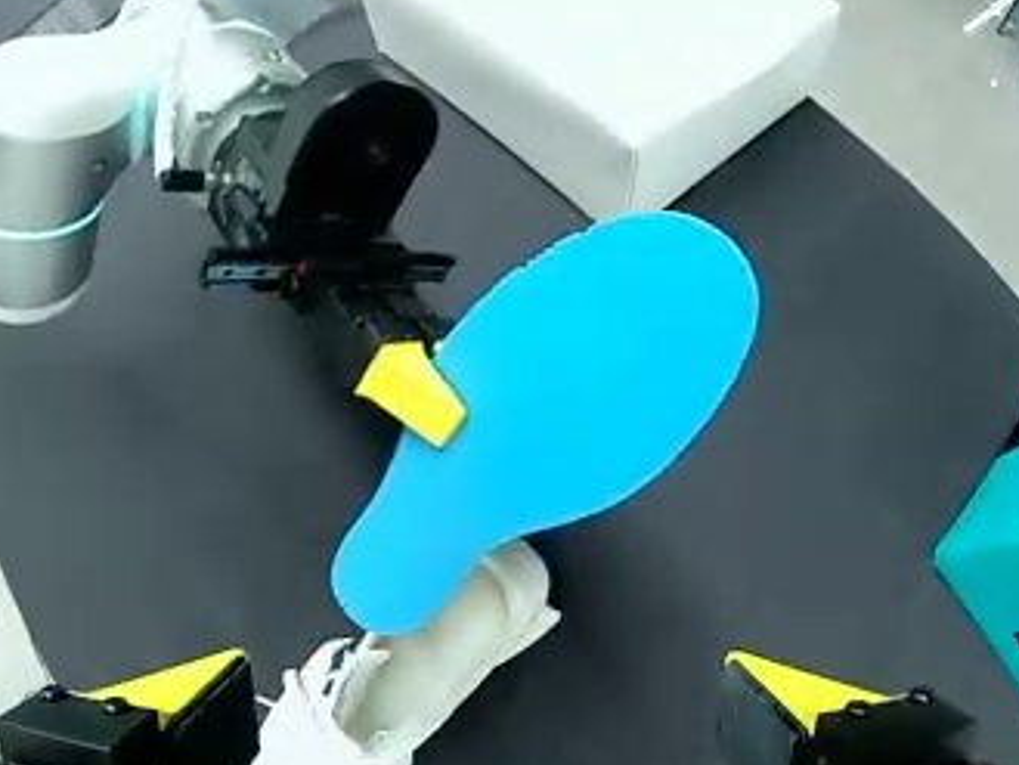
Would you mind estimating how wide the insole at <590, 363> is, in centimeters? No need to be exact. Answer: 9 centimeters
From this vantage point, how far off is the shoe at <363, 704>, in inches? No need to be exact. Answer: 15 inches
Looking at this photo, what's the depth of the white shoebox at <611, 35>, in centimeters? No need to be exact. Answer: 45 centimeters
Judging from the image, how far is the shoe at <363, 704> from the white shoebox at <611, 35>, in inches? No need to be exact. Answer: 21 inches
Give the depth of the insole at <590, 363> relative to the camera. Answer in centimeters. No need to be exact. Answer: 21 centimeters
